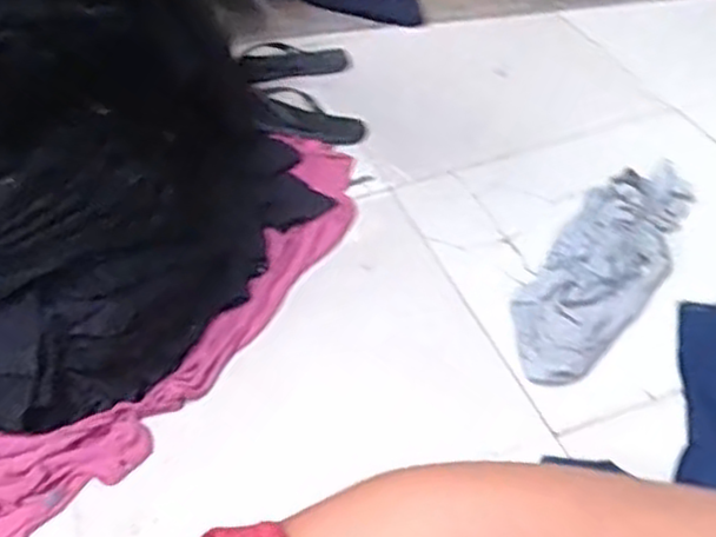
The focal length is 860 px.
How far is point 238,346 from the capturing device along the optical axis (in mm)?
1317

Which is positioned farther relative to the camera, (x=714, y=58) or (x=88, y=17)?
(x=714, y=58)

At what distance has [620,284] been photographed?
1333mm

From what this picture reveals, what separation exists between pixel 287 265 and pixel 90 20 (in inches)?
20.76

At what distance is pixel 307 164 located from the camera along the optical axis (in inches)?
66.63

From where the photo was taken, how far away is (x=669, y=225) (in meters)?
1.433

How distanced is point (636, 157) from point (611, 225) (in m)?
0.303

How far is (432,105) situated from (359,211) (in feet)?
1.400

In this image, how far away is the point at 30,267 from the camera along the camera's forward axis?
3.640 ft

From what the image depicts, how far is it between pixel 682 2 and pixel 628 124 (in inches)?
22.39

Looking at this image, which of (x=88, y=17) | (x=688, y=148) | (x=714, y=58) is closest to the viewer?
(x=88, y=17)

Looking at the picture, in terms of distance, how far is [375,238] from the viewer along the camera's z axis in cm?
148.8

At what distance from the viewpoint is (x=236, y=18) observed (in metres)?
2.176

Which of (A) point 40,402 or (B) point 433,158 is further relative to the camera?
(B) point 433,158

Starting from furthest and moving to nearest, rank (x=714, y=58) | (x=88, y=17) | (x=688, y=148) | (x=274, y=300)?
(x=714, y=58)
(x=688, y=148)
(x=274, y=300)
(x=88, y=17)

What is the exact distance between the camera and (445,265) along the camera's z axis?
1.422 metres

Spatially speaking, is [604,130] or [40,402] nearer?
[40,402]

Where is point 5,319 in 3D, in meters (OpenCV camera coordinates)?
(-0.453, 0.066, 1.119)

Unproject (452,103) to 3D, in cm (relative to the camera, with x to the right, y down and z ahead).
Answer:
(20.8, -36.3, 187.1)

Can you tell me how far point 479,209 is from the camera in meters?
1.561

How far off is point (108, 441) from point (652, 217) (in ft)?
3.044

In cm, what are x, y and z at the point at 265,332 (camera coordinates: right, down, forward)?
(-14.3, 9.9, 133.1)

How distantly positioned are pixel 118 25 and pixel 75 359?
0.449m
